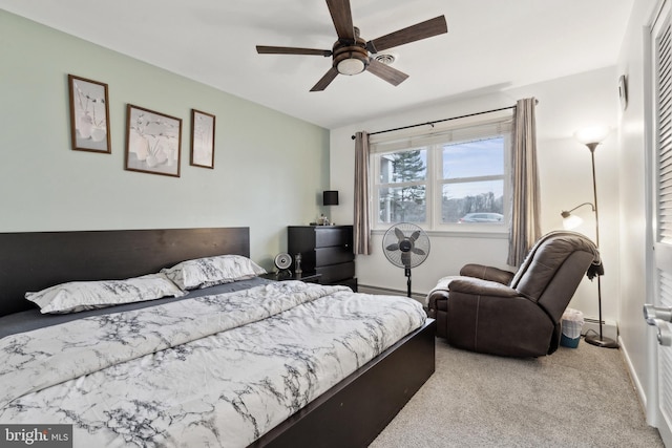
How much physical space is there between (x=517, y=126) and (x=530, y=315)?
1.92m

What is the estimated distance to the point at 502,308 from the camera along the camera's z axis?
7.96 feet

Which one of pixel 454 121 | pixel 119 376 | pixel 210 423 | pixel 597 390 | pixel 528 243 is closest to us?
pixel 210 423

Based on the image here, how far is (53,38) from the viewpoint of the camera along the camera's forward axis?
232 centimetres

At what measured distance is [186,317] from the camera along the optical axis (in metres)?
1.75

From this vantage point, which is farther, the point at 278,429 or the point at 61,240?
the point at 61,240

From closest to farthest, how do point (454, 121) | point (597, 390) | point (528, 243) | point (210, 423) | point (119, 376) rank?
1. point (210, 423)
2. point (119, 376)
3. point (597, 390)
4. point (528, 243)
5. point (454, 121)

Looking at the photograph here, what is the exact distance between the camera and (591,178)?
2992 millimetres

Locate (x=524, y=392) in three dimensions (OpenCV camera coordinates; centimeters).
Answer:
(119, 107, 201)

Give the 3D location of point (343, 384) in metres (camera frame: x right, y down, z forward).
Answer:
(0.03, 0.70, 1.39)

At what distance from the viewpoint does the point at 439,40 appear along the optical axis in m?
2.46

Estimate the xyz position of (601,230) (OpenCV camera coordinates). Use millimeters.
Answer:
(2460, 58, 2949)

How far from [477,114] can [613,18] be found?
138 centimetres

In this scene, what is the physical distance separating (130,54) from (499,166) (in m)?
3.75

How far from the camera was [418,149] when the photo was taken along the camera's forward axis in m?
4.10

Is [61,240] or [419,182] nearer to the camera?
[61,240]

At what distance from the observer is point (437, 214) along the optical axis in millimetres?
3943

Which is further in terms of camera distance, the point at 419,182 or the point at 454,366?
the point at 419,182

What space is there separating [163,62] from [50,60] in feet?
2.59

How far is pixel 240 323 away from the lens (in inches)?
68.0

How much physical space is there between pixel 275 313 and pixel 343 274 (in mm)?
2435

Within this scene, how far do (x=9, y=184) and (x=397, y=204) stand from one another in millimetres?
3736

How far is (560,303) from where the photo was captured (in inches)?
90.4
